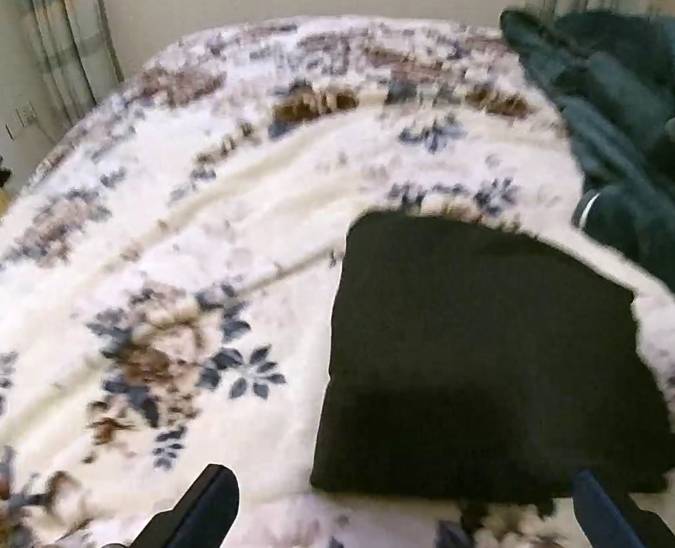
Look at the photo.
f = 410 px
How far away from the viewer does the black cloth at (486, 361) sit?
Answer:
It's 31cm away.
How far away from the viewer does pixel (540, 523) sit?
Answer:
It's 25cm away.
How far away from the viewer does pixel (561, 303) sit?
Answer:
It's 35cm away.
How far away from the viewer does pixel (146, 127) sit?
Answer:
It's 66cm away.
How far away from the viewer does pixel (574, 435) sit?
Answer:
It's 27cm away.
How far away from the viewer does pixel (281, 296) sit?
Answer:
It's 41cm away.
